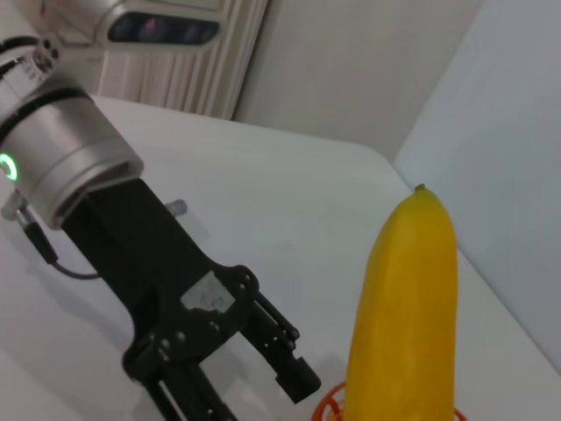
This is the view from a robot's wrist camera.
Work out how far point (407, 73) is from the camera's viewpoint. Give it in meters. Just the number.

1.014

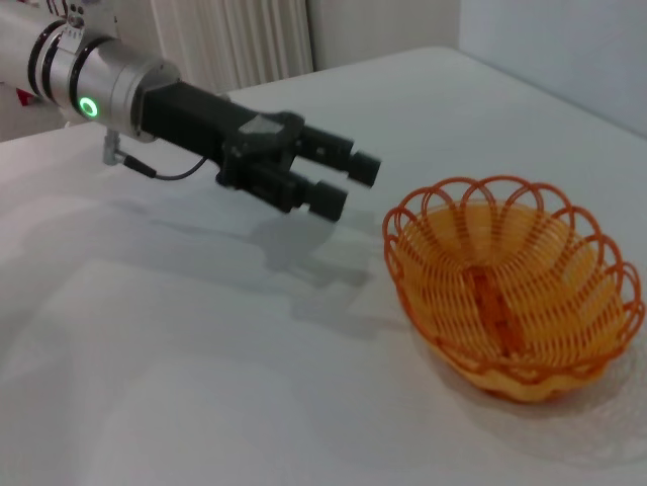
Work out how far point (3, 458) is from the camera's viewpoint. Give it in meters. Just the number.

0.322

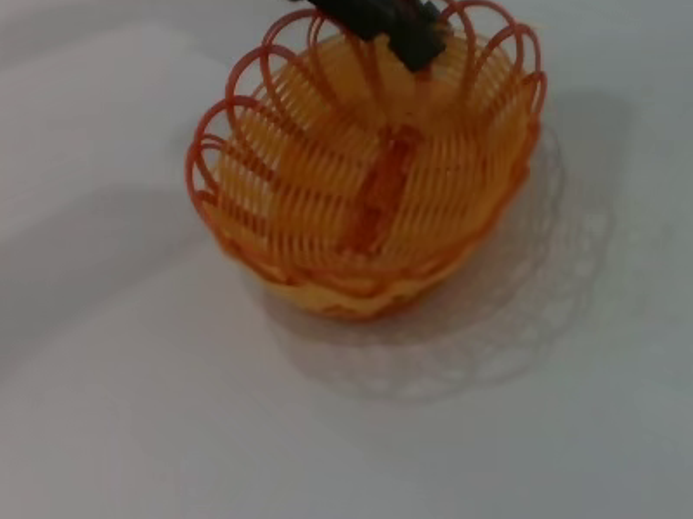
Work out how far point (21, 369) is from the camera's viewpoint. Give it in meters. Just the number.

0.420

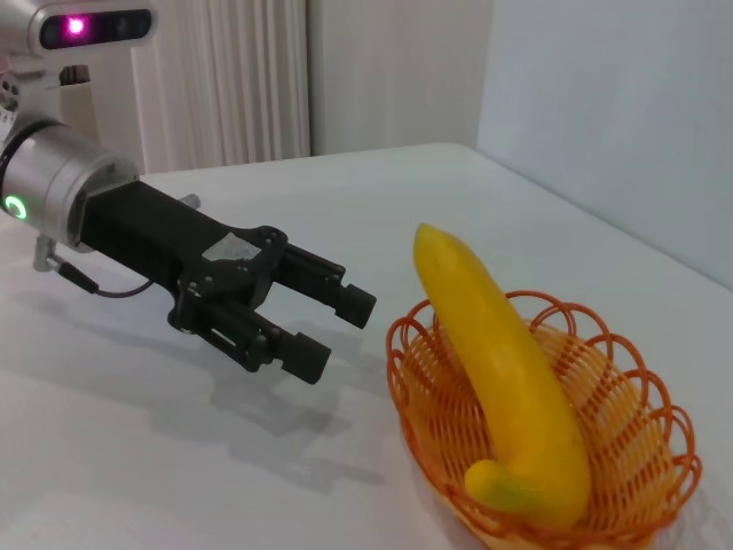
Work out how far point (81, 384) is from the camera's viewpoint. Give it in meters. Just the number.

0.393

